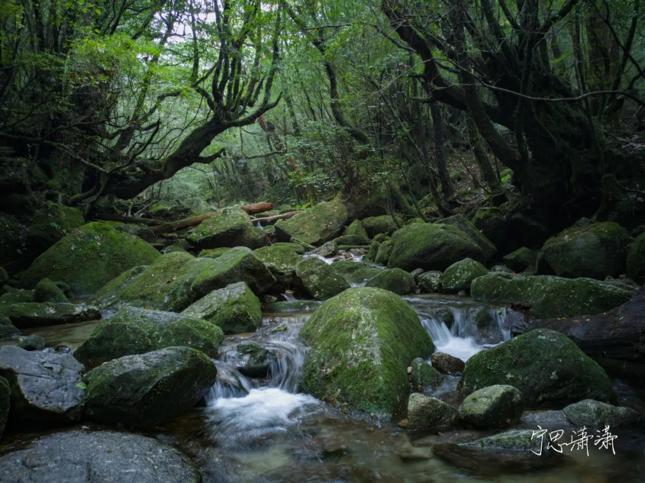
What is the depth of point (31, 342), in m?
5.395
